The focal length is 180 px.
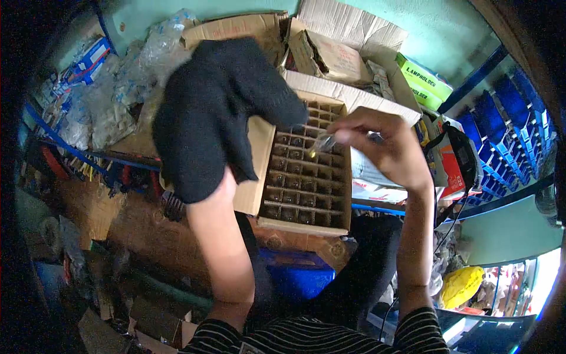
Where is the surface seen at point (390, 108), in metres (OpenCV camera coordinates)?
(0.215, -0.160, 0.334)

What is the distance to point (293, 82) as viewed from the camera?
32.9 cm

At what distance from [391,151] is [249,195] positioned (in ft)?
0.62

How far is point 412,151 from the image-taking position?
17.6cm

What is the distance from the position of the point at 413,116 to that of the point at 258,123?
0.35m

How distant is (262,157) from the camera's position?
26.9cm

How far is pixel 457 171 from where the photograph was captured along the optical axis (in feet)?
1.19

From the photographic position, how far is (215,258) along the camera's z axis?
7.44 inches

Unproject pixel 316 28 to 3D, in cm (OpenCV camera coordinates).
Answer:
(7.0, -46.5, 40.1)

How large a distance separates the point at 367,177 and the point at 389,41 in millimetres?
464

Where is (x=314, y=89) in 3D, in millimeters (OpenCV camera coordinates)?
(45, -190, 335)

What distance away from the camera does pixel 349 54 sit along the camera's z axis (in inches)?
15.03

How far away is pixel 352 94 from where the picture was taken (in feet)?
1.07

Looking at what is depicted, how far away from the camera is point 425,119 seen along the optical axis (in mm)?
465

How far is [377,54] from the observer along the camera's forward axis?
435mm

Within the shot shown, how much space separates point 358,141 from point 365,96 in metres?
0.20
